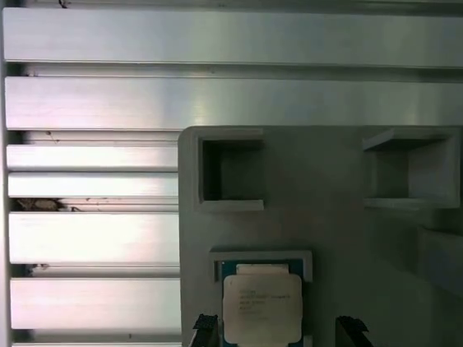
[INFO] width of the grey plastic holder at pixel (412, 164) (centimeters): 5
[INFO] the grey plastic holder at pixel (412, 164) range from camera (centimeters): 18
